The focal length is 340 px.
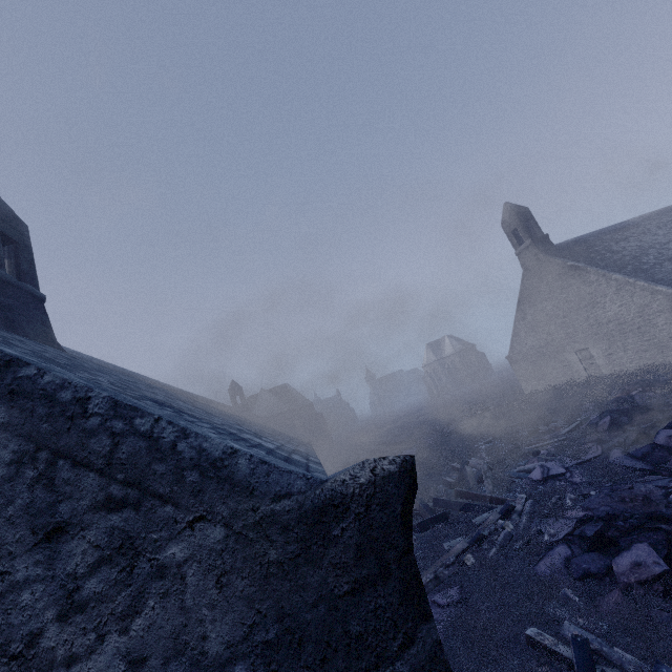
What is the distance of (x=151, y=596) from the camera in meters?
1.43

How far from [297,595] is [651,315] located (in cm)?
2193

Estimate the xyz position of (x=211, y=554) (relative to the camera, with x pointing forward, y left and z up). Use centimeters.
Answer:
(148, 55, -96)

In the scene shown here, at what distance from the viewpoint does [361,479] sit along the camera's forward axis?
1.62 metres

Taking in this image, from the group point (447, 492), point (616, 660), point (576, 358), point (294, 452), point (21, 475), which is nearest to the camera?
point (21, 475)

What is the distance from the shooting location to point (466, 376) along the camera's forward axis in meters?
70.7

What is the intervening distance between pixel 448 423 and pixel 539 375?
766 centimetres

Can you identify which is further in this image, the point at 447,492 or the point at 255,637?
the point at 447,492

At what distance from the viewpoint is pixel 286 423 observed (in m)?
48.8

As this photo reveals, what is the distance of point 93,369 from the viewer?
21.4 ft

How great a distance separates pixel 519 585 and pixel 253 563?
5351 millimetres

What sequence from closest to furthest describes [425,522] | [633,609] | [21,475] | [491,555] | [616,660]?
[21,475], [616,660], [633,609], [491,555], [425,522]

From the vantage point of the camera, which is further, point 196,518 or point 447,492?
point 447,492

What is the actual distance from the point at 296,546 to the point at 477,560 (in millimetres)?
6064

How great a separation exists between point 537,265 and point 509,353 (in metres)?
8.04

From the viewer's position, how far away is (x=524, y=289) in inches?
950

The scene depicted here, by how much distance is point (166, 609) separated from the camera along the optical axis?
4.67 ft

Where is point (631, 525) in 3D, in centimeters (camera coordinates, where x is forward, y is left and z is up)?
(468, -412, -264)

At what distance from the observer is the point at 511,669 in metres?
3.68

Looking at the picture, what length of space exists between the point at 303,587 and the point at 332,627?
7.6 inches

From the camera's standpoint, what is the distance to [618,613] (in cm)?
385

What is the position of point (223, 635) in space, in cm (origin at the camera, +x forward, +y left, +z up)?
(141, 47, -125)

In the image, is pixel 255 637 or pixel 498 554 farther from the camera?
pixel 498 554
